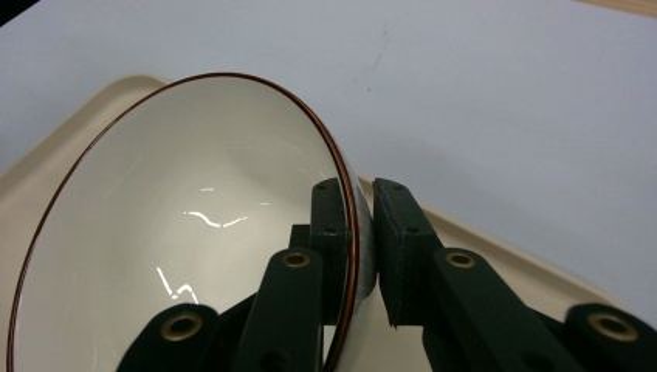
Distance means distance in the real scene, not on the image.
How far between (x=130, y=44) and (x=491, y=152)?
31.3 cm

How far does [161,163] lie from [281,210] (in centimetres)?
4.6

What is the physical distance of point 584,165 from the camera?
19.9 cm

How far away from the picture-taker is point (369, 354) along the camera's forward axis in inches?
6.37

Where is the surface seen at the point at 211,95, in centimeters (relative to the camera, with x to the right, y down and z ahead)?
(-3.7, -2.8, 10.6)

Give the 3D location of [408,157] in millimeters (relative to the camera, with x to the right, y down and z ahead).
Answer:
(51, -18, 214)

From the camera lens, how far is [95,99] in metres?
0.26

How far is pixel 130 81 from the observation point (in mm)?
262

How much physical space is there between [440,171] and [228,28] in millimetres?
223

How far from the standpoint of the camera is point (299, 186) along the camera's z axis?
11.9cm

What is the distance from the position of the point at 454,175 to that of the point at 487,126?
0.147ft

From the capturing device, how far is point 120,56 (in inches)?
11.58

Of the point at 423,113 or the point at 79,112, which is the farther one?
the point at 79,112

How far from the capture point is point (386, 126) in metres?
0.23

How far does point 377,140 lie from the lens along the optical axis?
0.731 feet

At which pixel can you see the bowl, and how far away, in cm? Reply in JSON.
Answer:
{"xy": [192, 233], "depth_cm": 13.3}

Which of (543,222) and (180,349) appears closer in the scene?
(180,349)

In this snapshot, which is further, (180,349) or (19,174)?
(19,174)
